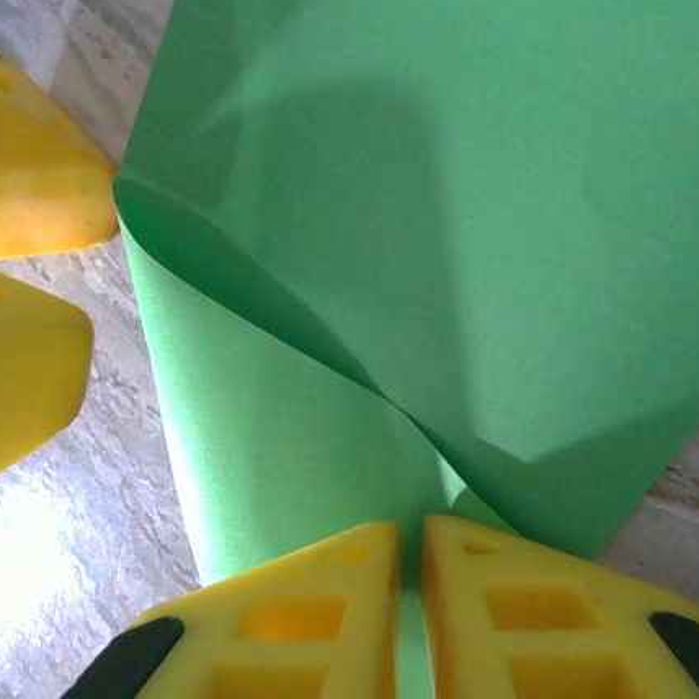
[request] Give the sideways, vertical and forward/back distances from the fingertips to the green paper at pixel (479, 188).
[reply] 0.008 m right, 0.050 m up, 0.013 m forward
